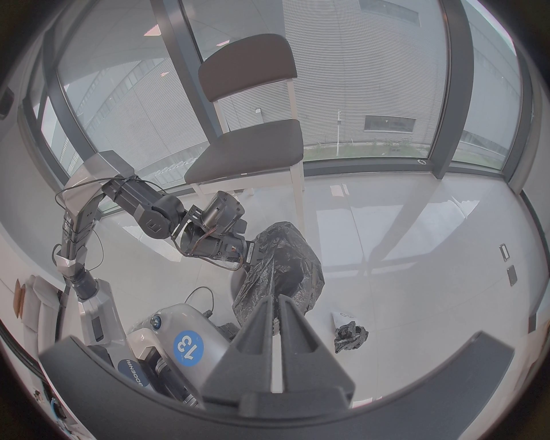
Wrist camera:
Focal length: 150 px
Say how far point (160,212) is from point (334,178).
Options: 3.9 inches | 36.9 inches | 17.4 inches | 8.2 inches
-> 36.9 inches
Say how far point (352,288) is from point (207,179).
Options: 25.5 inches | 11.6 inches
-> 25.5 inches
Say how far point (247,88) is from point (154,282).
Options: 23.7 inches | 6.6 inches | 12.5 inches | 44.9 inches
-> 44.9 inches
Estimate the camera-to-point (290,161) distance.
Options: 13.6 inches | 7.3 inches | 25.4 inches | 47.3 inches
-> 13.6 inches
